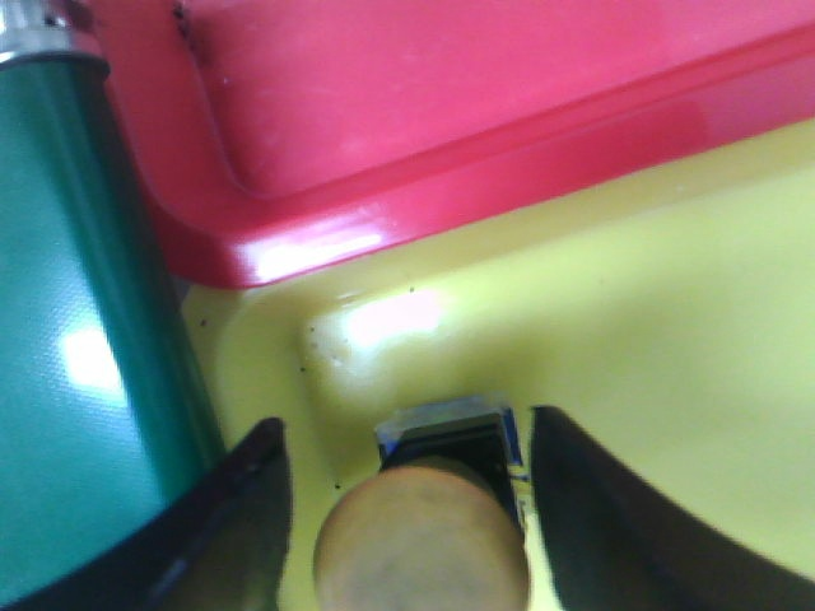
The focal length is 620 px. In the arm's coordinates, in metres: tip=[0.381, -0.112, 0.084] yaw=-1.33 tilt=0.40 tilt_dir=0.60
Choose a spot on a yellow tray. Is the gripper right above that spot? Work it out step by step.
Yellow tray: at (661, 331)
Spot straight below the gripper: (415, 461)
Error right in the image ≈ 0.061 m
Error up in the image ≈ 0.019 m
Image right, in the arm's axes = (cos(yaw), sin(yaw)) = (cos(-1.33), sin(-1.33)) = (0.238, -0.971)
Image up, in the arm's axes = (-sin(yaw), cos(yaw)) = (0.971, 0.238)
Move = error right × image right + error up × image up = 0.061 × (0.238, -0.971) + 0.019 × (0.971, 0.238) = (0.033, -0.055) m
Target = tip + move = (0.381, -0.112) + (0.033, -0.055) = (0.414, -0.167) m
Distance to move = √(0.033² + (-0.055)²) = 0.064 m
Lined up (within 0.02 m)? 0.064 ≥ 0.02, so no
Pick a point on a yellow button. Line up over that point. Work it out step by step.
Yellow button: at (428, 546)
Spot straight below the gripper: (415, 461)
Error right in the image ≈ 0.003 m
Error up in the image ≈ -0.013 m
Image right, in the arm's axes = (cos(yaw), sin(yaw)) = (cos(-1.33), sin(-1.33)) = (0.238, -0.971)
Image up, in the arm's axes = (-sin(yaw), cos(yaw)) = (0.971, 0.238)
Move = error right × image right + error up × image up = 0.003 × (0.238, -0.971) + (-0.013) × (0.971, 0.238) = (-0.012, -0.006) m
Target = tip + move = (0.381, -0.112) + (-0.012, -0.006) = (0.369, -0.118) m
Distance to move = √((-0.012)² + (-0.006)²) = 0.013 m
Already lined up (within 0.02 m)? 0.013 < 0.02, so yes
